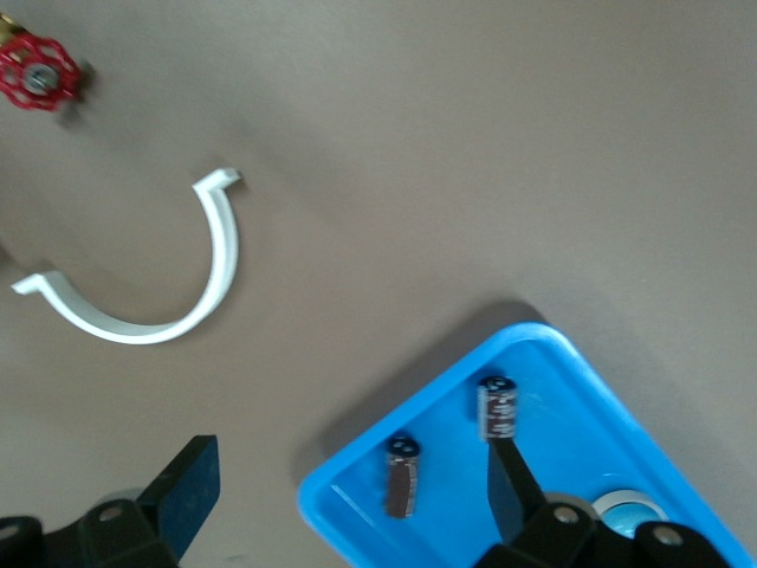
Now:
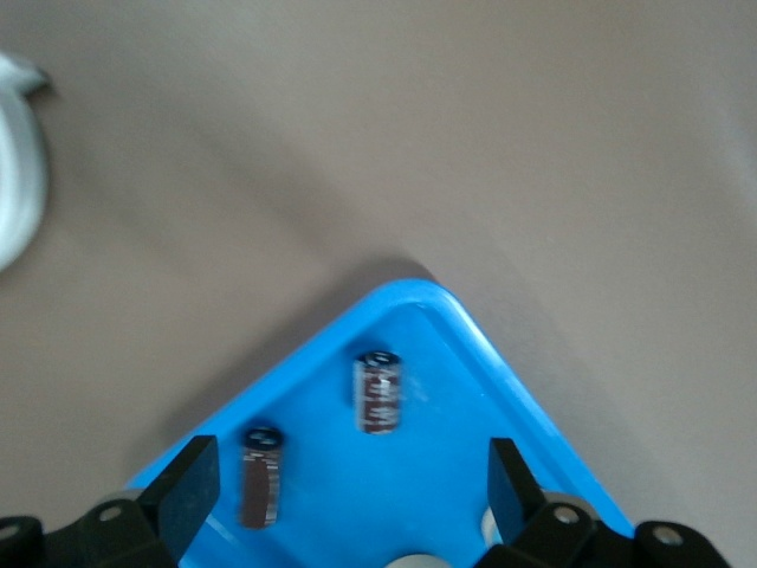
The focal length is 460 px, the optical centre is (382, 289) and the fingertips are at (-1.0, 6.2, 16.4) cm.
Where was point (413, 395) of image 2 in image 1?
[526, 411]
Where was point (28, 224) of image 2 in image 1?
[226, 283]
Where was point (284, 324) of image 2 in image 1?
[419, 357]
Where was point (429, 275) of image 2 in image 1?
[539, 315]
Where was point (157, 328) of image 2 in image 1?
[319, 360]
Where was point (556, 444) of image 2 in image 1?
[654, 456]
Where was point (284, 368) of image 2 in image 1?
[426, 395]
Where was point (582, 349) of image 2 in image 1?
[674, 372]
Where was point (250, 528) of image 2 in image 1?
[394, 517]
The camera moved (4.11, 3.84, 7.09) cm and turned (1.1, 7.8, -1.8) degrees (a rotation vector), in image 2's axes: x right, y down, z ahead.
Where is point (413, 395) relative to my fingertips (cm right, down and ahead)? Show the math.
Match in image 1: (526, 411)
Lens distortion: small
Corrected for the turn = (526, 411) rotated by (-1.1, -7.8, 1.8) degrees = (456, 420)
Parallax in x = 456 - 413 = 43 px
Pixels from centre = 456 - 382 = 74 px
Depth = (focal length × move right - pixels from centre × move ahead) / parallax = (460 × 4.11 - 74 × 7.09) / 43 = (1890.6 - 524.66) / 43 = 1365.94 / 43 = 31.8 cm
Right of the camera = (x - centre x) × depth / focal length = (413 - 382) × 31.8 / 460 = 2.1 cm
Down from the camera = (y - centre y) × depth / focal length = (395 - 289) × 31.8 / 460 = 7.3 cm
From the fingertips = (right, down, depth) - fingertips = (2.1, 7.3, 31.8) - (-1.0, 6.2, 16.4) = (3.1, 1.1, 15.4) cm
Between the fingers? no
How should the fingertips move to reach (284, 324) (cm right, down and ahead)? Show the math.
Match in image 1: (419, 357)
Lens distortion: small
Corrected for the turn = (419, 357) rotated by (-1.1, -7.8, 1.8) degrees = (354, 366)
Parallax in x = 354 - 284 = 70 px
Pixels from centre = 354 - 382 = -28 px
Depth = (focal length × move right - pixels from centre × move ahead) / parallax = (460 × 4.11 - (-28) × 7.09) / 70 = (1890.6 - (-198.52)) / 70 = 2089.12 / 70 = 29.8 cm
Right of the camera = (x - centre x) × depth / focal length = (284 - 382) × 29.8 / 460 = -6.3 cm
Down from the camera = (y - centre y) × depth / focal length = (324 - 289) × 29.8 / 460 = 2.3 cm
From the fingertips = (right, down, depth) - fingertips = (-6.3, 2.3, 29.8) - (-1.0, 6.2, 16.4) = (-5.3, -3.9, 13.4) cm
Between the fingers? no
